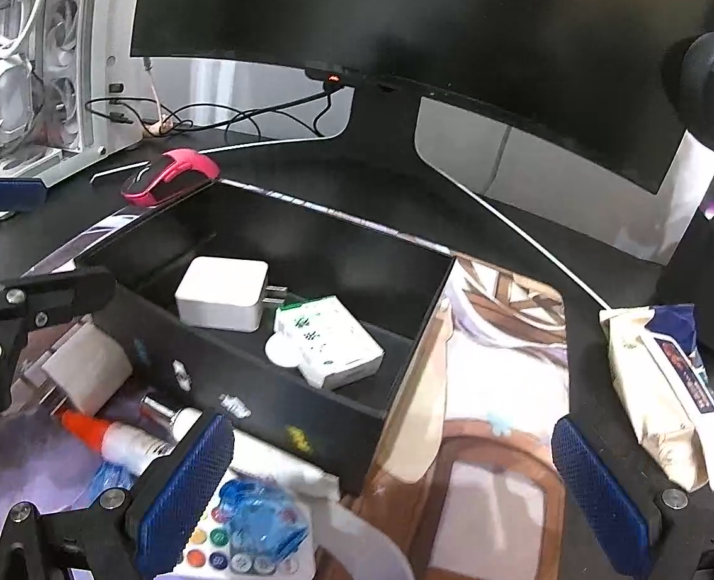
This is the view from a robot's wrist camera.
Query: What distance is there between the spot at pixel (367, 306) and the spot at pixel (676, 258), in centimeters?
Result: They're about 36.3 cm apart.
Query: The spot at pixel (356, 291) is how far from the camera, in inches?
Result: Estimated at 9.7 in.
